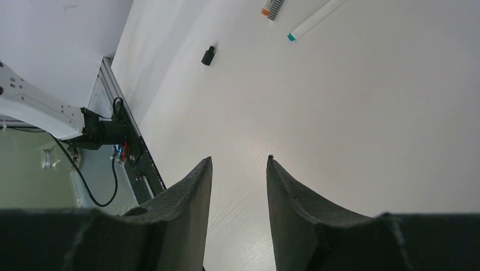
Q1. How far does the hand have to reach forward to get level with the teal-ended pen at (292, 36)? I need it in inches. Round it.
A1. 9 in

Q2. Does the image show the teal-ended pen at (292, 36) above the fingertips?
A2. yes

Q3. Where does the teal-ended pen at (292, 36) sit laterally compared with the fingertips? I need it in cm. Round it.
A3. 7 cm to the right

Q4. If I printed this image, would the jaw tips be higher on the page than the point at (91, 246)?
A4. yes

